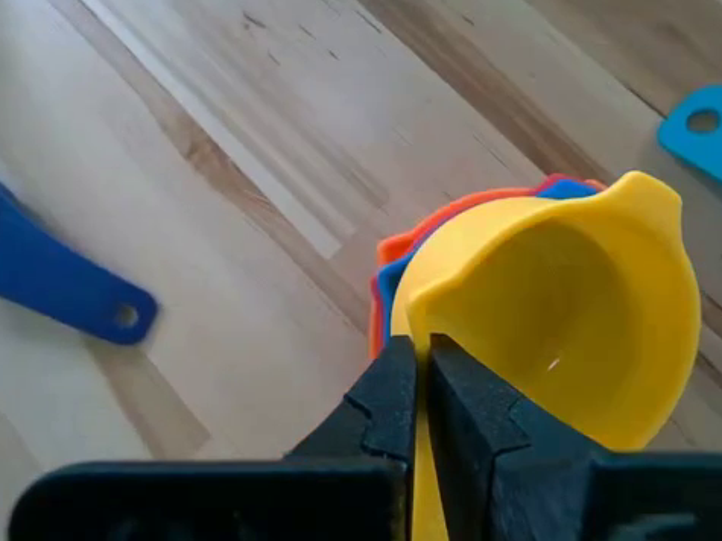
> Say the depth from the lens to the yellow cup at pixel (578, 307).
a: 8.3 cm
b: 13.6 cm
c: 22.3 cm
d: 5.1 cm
b
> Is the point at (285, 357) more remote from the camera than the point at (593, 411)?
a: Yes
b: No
a
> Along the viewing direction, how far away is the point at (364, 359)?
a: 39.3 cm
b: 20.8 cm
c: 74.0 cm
b
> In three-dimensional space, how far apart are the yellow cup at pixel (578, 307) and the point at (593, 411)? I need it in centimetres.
2.8 cm
